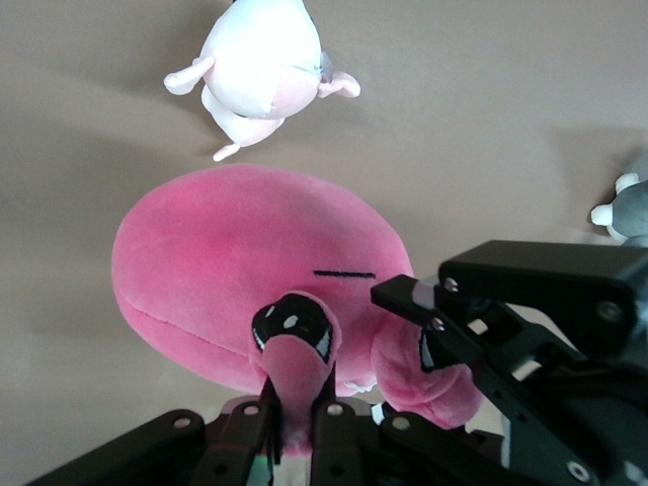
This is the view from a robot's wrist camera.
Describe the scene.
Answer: A black robotic gripper is at a large pink plush toy with black eyes, lying on a plain beige-grey surface. A white and pale pink plush toy lies beyond it, and a grey and white one is partly visible at the right edge.
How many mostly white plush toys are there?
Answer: One
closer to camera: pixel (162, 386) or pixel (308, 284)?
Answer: pixel (308, 284)
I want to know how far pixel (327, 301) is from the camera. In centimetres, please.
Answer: 19.0
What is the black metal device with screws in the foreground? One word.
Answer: Gripper
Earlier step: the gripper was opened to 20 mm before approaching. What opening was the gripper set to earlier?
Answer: 20 mm
